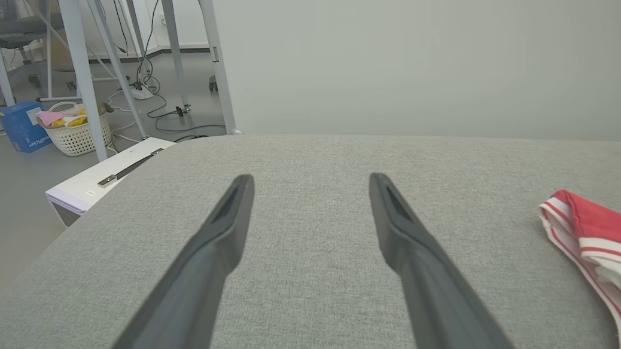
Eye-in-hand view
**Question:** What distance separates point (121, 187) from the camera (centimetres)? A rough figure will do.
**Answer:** About 40 centimetres.

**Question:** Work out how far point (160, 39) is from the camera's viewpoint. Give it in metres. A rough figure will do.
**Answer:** About 2.66 metres.

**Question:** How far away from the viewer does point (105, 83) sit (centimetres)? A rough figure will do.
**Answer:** About 220 centimetres.

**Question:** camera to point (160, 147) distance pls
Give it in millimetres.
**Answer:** About 900 millimetres.

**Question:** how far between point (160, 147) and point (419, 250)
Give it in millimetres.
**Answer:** About 972 millimetres.

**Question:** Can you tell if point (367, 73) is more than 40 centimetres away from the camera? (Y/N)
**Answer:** Y.

